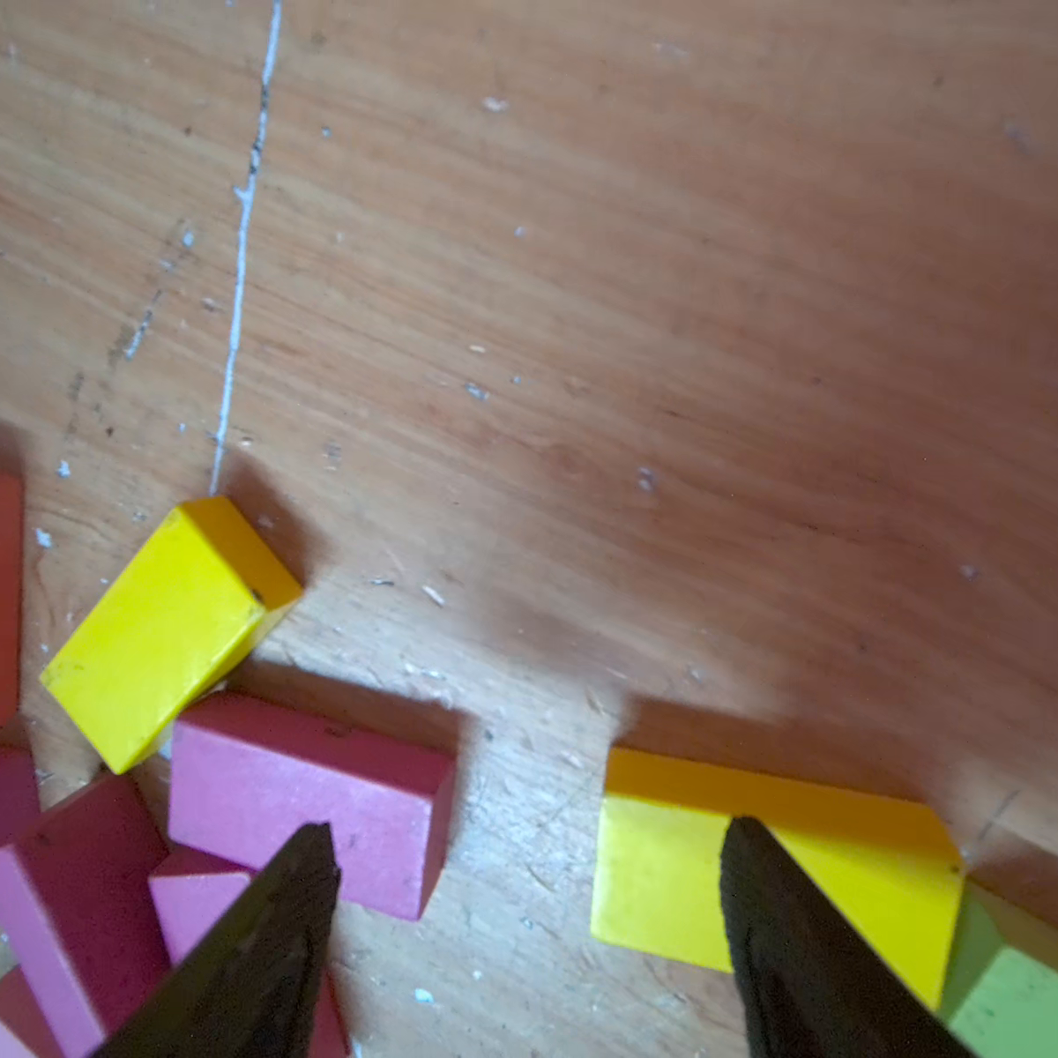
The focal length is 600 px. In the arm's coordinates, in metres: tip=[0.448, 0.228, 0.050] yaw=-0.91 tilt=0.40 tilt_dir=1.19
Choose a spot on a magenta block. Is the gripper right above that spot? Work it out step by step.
Magenta block: at (291, 778)
Spot straight below the gripper: (571, 753)
Error right in the picture ≈ -0.058 m
Error up in the picture ≈ -0.004 m
Picture right, in the arm's axes = (cos(yaw), sin(yaw)) = (cos(-0.91), sin(-0.91)) = (0.614, -0.790)
Picture up, in the arm's axes = (-sin(yaw), cos(yaw)) = (0.790, 0.614)
Move = error right * picture right + error up * picture up = -0.058 * (0.614, -0.790) + (-0.004) * (0.790, 0.614) = (-0.039, 0.043) m
New position = tip + move = (0.448, 0.228) + (-0.039, 0.043) = (0.409, 0.271) m
Distance to move = sqrt((-0.039)^2 + 0.043^2) = 0.058 m
Lined up (within 0.02 m)? 0.058 >= 0.02, so no
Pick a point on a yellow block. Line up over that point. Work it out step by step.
Yellow block: at (657, 879)
Spot straight below the gripper: (571, 753)
Error right in the picture ≈ 0.019 m
Error up in the picture ≈ -0.013 m
Picture right, in the arm's axes = (cos(yaw), sin(yaw)) = (cos(-0.91), sin(-0.91)) = (0.614, -0.790)
Picture up, in the arm's axes = (-sin(yaw), cos(yaw)) = (0.790, 0.614)
Move = error right * picture right + error up * picture up = 0.019 * (0.614, -0.790) + (-0.013) * (0.790, 0.614) = (0.001, -0.023) m
New position = tip + move = (0.448, 0.228) + (0.001, -0.023) = (0.449, 0.205) m
Distance to move = sqrt(0.001^2 + (-0.023)^2) = 0.023 m
Lined up to begin with (within 0.02 m)? 0.023 >= 0.02, so no
